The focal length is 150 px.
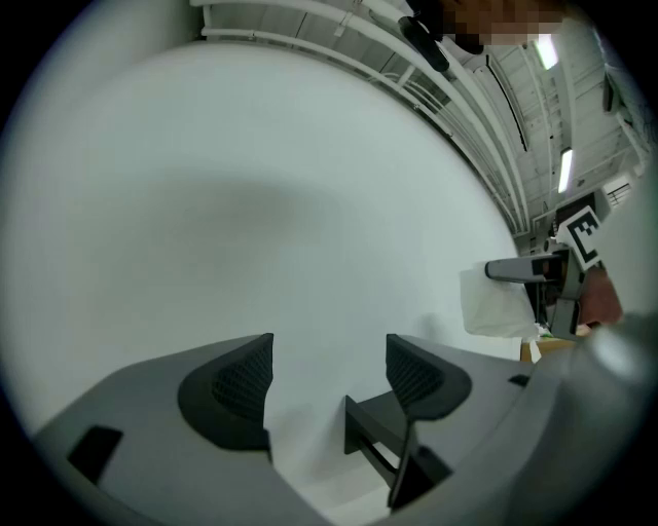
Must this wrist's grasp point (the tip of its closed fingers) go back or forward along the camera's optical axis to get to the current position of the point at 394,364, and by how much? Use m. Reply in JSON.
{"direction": "back", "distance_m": 0.036}

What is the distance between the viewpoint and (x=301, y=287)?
0.504ft

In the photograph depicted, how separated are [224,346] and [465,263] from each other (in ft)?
1.648

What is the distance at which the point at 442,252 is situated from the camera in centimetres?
29.4

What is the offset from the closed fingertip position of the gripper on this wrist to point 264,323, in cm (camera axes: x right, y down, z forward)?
(-6.8, 0.3, 2.0)

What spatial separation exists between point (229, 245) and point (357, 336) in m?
0.165

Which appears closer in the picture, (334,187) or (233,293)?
(233,293)

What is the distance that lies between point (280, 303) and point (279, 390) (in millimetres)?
85

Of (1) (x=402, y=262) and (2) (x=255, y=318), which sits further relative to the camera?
(1) (x=402, y=262)

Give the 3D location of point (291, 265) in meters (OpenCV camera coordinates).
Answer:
(-0.040, 0.004, 0.155)

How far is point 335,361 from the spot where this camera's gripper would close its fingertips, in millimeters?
62

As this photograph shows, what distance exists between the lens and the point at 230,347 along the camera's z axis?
59mm

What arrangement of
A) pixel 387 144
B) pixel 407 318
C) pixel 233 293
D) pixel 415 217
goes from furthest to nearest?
pixel 387 144 > pixel 415 217 > pixel 407 318 > pixel 233 293

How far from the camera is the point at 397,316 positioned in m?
0.195

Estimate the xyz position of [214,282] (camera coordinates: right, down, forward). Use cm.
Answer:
(-10.5, 1.8, 12.0)

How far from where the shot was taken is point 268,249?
0.491 feet

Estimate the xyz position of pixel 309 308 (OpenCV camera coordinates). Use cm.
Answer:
(-2.1, 4.7, 15.1)

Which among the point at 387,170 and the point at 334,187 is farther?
the point at 387,170

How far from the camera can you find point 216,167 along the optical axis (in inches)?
5.66

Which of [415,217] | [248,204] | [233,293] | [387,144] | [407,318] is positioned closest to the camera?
[233,293]

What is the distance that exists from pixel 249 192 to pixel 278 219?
0.155 ft

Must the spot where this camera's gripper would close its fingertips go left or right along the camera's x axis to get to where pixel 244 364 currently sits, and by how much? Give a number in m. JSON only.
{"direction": "left", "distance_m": 0.046}

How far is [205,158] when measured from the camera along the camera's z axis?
0.457 ft

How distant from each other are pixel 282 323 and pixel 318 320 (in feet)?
0.118

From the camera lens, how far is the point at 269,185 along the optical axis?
0.168 meters

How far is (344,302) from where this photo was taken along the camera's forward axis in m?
0.169

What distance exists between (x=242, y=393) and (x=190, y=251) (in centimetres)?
13.2
